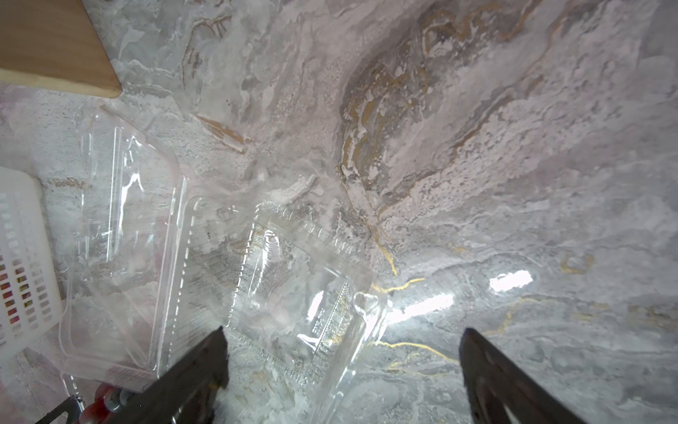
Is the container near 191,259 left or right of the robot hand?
Left.

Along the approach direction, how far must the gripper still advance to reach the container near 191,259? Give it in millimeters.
About 122 mm.

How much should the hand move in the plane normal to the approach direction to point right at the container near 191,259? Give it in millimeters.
Left 144 mm, then down 57 mm.

